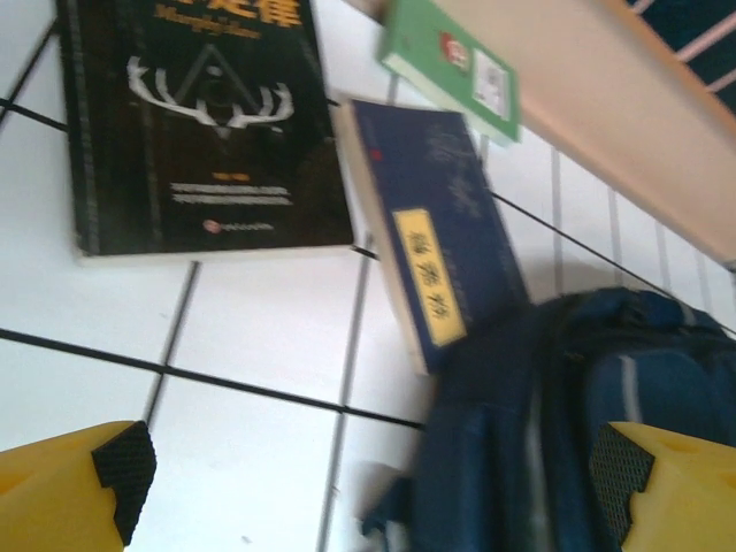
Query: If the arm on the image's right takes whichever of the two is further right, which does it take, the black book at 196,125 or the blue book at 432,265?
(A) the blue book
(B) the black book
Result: (A)
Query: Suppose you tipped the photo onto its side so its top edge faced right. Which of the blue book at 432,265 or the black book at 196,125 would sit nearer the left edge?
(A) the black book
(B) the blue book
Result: (B)
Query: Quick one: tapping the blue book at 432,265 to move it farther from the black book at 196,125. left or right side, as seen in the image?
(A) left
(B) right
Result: (A)
